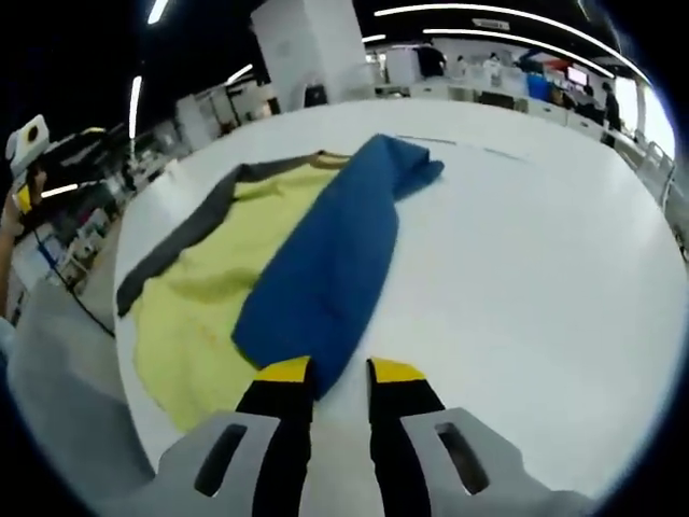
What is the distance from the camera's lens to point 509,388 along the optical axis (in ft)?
0.277

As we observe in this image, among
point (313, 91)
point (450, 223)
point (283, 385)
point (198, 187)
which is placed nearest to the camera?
point (283, 385)

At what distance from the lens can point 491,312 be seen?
0.121 meters

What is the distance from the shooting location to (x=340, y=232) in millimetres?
180

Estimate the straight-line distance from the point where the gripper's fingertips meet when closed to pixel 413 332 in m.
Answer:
0.035

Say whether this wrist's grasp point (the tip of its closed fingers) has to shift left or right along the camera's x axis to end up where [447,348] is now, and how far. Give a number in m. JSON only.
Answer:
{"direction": "right", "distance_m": 0.051}

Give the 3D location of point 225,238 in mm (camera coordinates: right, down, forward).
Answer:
(-139, -25, 251)

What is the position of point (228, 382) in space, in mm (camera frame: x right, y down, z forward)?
(-74, 82, 123)

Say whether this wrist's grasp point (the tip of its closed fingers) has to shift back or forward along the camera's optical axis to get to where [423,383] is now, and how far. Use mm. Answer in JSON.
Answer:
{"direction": "back", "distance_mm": 48}

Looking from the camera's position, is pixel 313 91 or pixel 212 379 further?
pixel 313 91

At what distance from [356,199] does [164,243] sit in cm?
32.2

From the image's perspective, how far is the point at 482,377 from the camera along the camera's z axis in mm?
95

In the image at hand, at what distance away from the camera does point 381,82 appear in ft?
6.475

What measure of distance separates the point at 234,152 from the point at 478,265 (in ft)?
2.680

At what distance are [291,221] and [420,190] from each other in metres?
0.147

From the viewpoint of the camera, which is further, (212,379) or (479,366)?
(212,379)

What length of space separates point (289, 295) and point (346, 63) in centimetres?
324.4

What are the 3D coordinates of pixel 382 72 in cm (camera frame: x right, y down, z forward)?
(47.5, -208.5, 188.6)

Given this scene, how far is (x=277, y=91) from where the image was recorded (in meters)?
2.592

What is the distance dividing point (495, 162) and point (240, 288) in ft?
1.195

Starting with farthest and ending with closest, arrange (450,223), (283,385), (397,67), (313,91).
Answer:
(313,91), (397,67), (450,223), (283,385)

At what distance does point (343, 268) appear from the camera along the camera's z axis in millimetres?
162

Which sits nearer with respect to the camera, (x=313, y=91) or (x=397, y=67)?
(x=397, y=67)

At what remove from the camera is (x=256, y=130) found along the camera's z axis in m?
0.960

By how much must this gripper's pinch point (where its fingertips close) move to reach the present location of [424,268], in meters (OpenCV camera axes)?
(0.051, -0.049, 0.032)

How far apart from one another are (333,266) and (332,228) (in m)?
0.036

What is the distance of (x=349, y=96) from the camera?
2.390 meters
